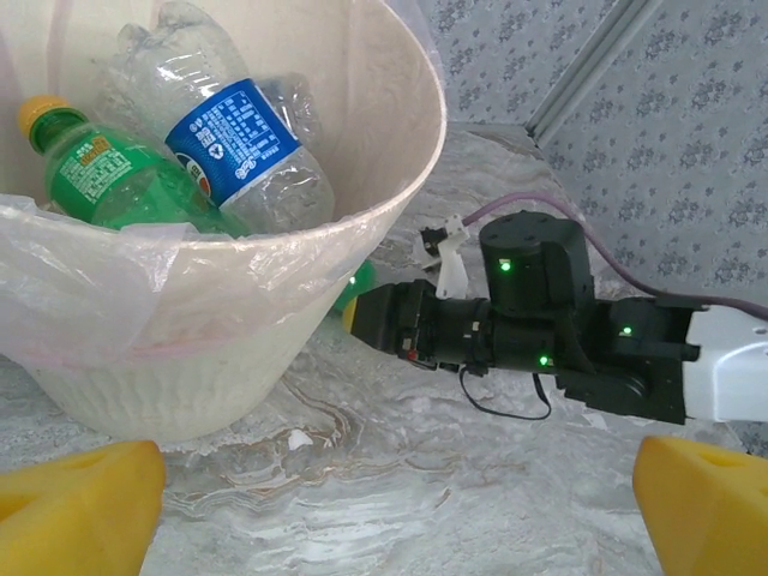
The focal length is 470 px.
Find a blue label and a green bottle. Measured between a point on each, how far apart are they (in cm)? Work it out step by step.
Blue label: at (233, 137), depth ≈ 22.3 cm
Green bottle: at (111, 180), depth ≈ 22.1 cm
Difference across the image ≈ 6.1 cm
Depth difference = 22.3 − 22.1 = 0.2 cm
Straight-line distance = √(difference across the image² + depth difference²) = √(6.1² + 0.2²) = 6.1 cm
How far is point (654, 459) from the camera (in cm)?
8.5
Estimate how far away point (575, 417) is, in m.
0.559
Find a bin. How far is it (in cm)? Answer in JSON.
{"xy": [159, 335], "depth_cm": 18.2}
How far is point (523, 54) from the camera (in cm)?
76.4
